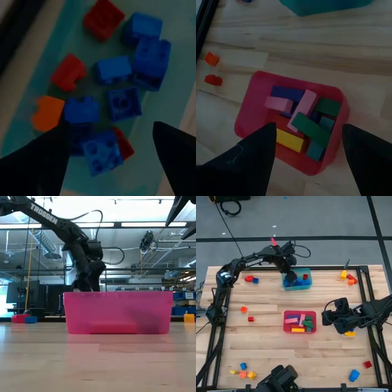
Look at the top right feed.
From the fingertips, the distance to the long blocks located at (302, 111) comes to 193 mm.
